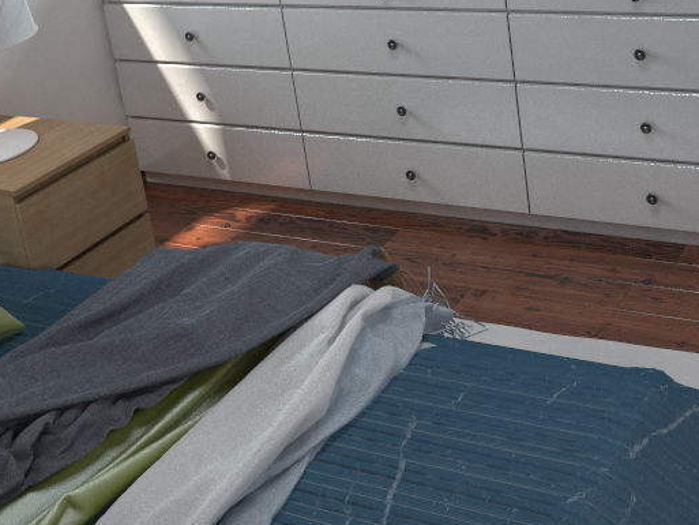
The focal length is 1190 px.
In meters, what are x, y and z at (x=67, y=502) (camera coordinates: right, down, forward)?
(-0.46, 0.38, 2.16)

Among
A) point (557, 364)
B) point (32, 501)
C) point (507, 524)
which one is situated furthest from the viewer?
point (557, 364)

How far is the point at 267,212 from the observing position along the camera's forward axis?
399 cm

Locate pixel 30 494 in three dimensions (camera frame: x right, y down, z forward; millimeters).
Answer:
(-533, 375, 2190)

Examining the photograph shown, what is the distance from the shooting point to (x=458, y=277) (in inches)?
134

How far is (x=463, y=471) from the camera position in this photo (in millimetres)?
2166

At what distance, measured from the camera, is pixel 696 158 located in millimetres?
3166

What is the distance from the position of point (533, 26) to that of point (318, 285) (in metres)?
1.10

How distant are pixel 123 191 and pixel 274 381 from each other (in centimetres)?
119

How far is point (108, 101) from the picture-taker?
4.18 m

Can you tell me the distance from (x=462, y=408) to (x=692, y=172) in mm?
1230

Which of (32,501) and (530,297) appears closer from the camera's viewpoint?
(32,501)

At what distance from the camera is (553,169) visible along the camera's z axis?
3420 mm

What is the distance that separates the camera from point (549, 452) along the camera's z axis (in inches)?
85.3

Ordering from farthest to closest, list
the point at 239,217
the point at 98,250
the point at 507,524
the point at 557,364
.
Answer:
the point at 239,217
the point at 98,250
the point at 557,364
the point at 507,524

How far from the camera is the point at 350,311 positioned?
2541 mm

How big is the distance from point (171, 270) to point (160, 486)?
61 centimetres

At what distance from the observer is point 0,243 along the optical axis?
3189mm

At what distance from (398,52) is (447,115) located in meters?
0.24

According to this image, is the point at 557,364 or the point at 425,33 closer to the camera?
the point at 557,364

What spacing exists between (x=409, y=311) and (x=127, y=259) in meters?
1.15

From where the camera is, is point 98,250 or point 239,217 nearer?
point 98,250

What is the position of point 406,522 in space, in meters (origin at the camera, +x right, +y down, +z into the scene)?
(0.10, 0.41, 2.08)
